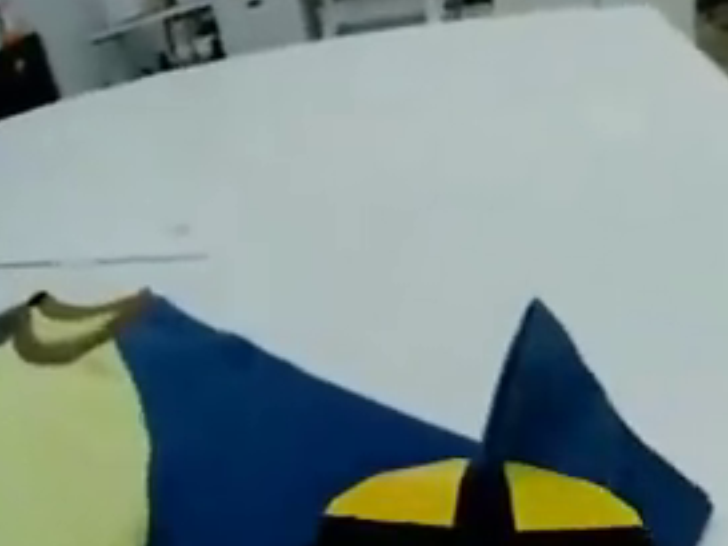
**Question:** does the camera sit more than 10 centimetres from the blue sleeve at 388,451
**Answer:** yes

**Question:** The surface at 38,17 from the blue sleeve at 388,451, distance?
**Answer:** Going straight from the surface at 38,17 to the blue sleeve at 388,451 covers 312.5 centimetres.

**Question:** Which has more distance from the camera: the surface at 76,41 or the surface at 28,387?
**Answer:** For the surface at 28,387 versus the surface at 76,41, the deeper object is the surface at 76,41.

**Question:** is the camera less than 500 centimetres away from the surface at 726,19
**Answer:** yes

